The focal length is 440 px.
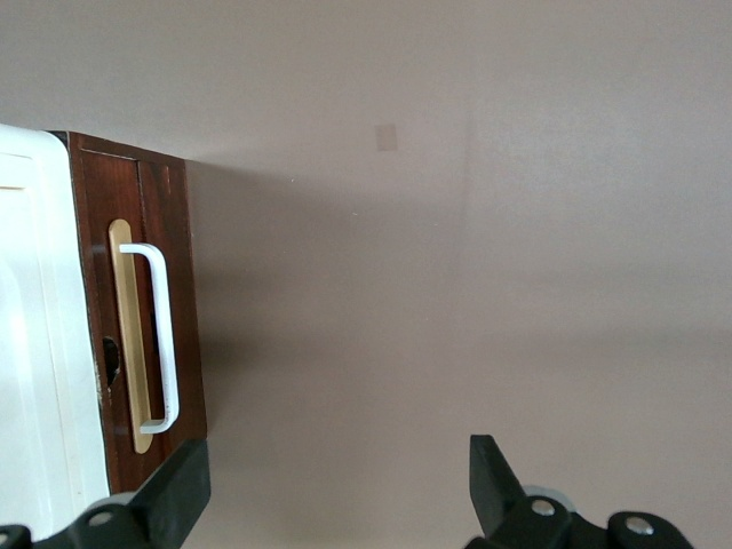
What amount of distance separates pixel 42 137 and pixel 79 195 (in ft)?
0.143

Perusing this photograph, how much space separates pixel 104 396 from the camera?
344 mm

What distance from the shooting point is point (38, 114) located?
1.618 feet

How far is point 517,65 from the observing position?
0.495 m

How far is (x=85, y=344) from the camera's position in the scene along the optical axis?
0.323 meters

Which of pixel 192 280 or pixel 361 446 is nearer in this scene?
pixel 192 280

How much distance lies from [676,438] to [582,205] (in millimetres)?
347

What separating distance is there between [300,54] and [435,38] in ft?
0.493

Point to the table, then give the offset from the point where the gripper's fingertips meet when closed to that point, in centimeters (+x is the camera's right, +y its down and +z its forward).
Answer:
[549, 229], offset (22.9, -11.4, 36.9)

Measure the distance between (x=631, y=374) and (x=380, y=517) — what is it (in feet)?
1.261

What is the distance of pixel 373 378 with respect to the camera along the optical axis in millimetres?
563

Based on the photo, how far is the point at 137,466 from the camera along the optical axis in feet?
1.288

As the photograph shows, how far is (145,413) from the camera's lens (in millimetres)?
402

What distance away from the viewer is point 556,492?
602 millimetres

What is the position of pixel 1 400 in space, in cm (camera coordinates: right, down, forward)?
(-20.9, 6.8, 25.1)

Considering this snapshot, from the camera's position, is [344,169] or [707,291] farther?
[707,291]

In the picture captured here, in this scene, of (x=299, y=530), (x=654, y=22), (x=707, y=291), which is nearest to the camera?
(x=654, y=22)

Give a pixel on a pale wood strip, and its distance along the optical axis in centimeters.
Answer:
(124, 332), 36.9 centimeters

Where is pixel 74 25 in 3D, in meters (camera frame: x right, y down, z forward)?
(-0.318, -0.275, 0.477)
